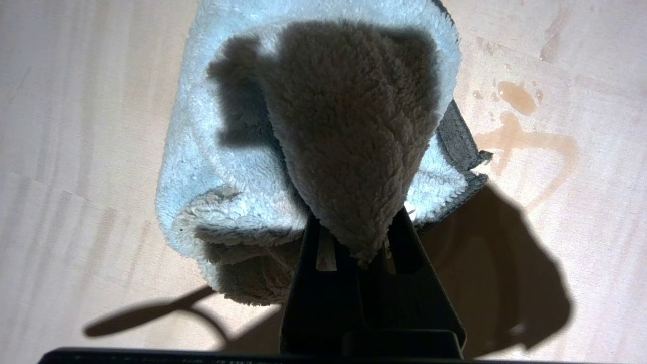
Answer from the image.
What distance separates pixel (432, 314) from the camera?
Along the camera's viewing axis, pixel (432, 314) is 2.8 inches out.
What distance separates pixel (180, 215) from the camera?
Along the camera's viewing axis, pixel (180, 215) is 4.5 inches out.
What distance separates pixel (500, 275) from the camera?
Along the camera's viewing axis, pixel (500, 275) is 6.1 inches out.
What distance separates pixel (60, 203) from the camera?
Along the camera's viewing axis, pixel (60, 203) is 6.1 inches out.
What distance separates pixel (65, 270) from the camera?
Along the camera's viewing axis, pixel (65, 270) is 6.3 inches out.
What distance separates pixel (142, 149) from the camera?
Along the camera's viewing axis, pixel (142, 149) is 5.9 inches out.
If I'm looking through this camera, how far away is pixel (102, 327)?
Pixel (102, 327) sits 6.6 inches from the camera.
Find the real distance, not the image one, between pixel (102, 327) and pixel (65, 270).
The vector from pixel (102, 327) to pixel (65, 270) has a length of 1.4 inches.
